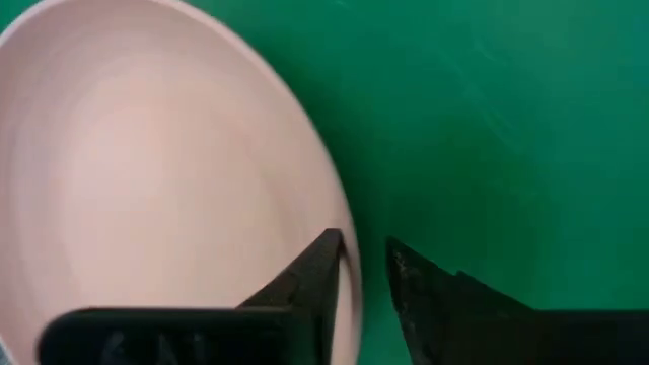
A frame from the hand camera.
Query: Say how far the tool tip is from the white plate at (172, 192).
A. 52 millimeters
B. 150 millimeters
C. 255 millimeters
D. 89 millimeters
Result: D
